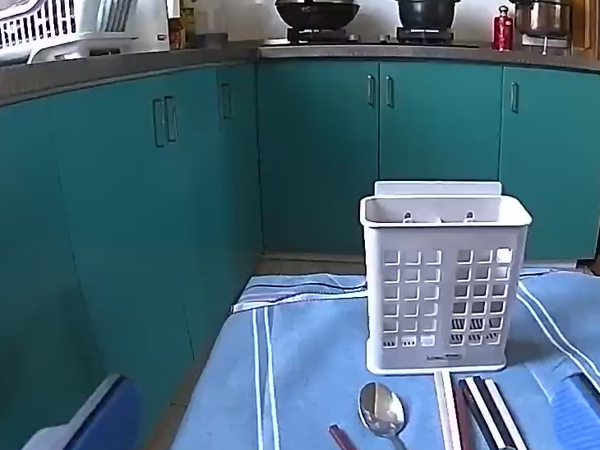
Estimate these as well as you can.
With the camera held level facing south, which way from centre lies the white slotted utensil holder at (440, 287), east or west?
West
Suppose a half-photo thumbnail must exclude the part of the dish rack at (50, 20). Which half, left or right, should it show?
Right
